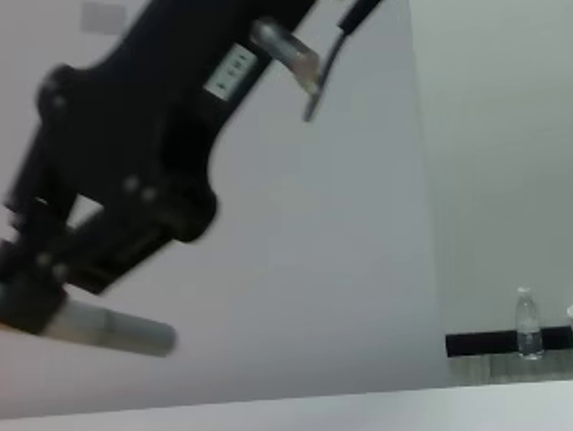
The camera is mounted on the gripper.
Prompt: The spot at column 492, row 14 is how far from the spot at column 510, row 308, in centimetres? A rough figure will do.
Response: about 74 centimetres

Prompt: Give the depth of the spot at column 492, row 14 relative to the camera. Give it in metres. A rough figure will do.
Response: about 2.75 metres

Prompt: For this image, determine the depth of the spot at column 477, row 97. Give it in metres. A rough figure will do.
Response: about 2.82 metres

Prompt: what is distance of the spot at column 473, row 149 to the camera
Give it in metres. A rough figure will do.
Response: about 2.86 metres

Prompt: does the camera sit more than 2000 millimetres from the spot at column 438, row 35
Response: yes

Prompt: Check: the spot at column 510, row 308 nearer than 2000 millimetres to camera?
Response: no

